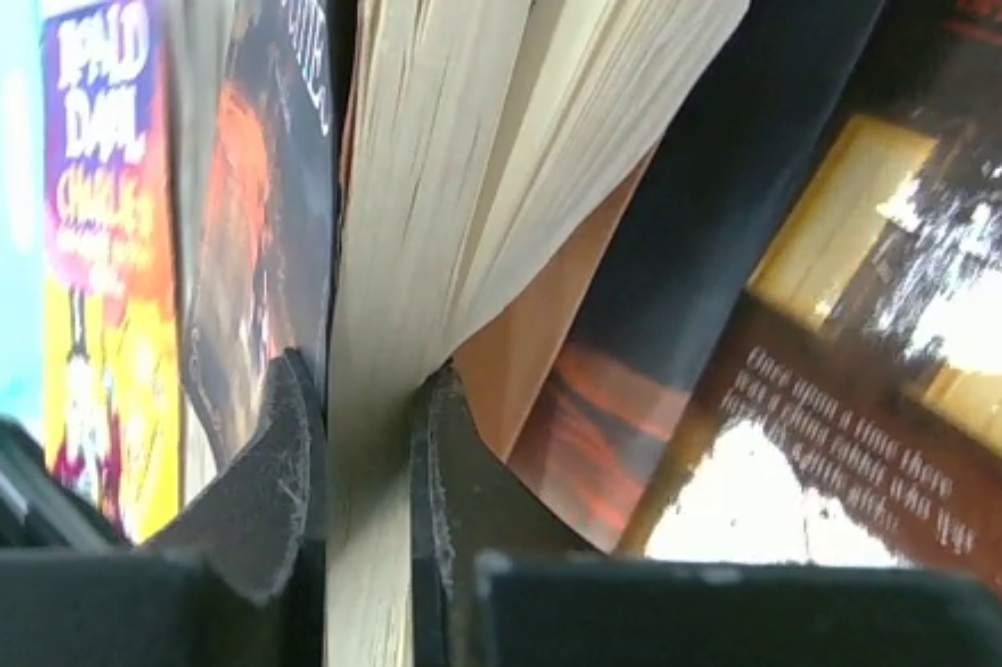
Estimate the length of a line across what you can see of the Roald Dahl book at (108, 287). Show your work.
Real size ≈ 19.3 cm
Edge pixels: (102, 4), (113, 521)
Apparent size = √((113 − 102)² + (521 − 4)²) = 517 px
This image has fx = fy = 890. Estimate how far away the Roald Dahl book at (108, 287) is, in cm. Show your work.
Distance from the camera = focal length × real size ÷ apparent size = 890 × 19.3 ÷ 517 = 33.2 cm
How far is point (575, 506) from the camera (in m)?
0.193
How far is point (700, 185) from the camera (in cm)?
17.0
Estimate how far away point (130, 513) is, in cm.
32.9
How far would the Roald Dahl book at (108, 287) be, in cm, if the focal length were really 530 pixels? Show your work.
Distance from the camera = focal length × real size ÷ apparent size = 530 × 19.3 ÷ 517 = 19.8 cm
